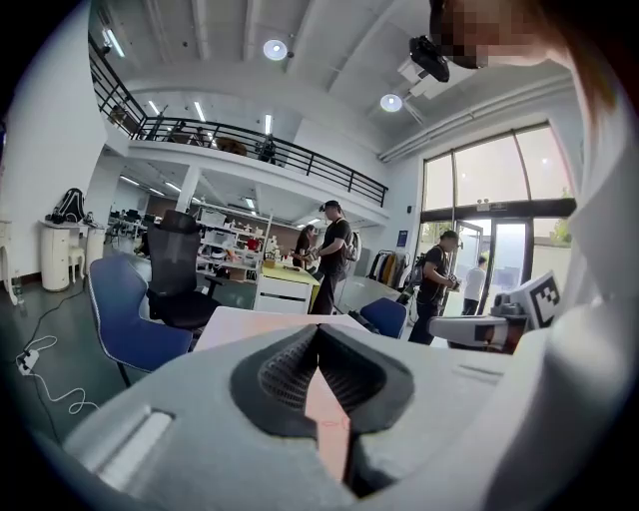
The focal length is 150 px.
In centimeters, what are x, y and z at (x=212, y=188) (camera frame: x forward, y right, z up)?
(426.7, -359.3, 215.3)

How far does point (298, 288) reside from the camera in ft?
3.25

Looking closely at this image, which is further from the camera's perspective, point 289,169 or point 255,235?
point 289,169

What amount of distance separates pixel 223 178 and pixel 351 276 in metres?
4.71

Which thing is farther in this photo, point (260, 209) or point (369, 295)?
point (260, 209)

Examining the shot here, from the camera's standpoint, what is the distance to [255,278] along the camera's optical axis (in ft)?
13.35

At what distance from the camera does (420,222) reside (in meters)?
3.51

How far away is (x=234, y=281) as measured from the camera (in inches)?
131.75

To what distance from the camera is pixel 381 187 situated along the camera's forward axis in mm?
4405

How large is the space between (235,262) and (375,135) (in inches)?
228.33

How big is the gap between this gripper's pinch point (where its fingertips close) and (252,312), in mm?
643

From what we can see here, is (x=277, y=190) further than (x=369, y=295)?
Yes

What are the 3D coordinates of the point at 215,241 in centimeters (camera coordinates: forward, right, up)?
(301.5, -232.9, 23.9)

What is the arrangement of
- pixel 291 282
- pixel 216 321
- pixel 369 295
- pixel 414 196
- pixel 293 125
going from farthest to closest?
pixel 293 125
pixel 414 196
pixel 369 295
pixel 291 282
pixel 216 321

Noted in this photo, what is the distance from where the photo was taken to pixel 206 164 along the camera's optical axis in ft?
8.61

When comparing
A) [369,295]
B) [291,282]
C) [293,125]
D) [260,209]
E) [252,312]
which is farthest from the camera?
[260,209]

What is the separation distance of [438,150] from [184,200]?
641.5cm

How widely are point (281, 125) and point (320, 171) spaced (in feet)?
9.15

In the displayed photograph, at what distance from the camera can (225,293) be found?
2483 mm

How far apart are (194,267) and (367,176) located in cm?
487.5

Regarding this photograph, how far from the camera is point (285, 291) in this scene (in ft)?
3.16

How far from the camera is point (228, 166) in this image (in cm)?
281.5

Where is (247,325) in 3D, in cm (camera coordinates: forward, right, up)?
(51.5, -27.4, -28.6)

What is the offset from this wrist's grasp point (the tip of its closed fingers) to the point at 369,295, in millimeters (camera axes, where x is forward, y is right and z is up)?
(2933, 1083, -890)

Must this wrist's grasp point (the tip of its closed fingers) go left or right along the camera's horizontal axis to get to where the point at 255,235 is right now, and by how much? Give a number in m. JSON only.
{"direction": "left", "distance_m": 1.435}

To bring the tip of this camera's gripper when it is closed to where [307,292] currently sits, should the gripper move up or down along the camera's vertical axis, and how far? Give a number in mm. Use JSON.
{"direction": "down", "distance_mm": 230}

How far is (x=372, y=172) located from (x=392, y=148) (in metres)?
0.99
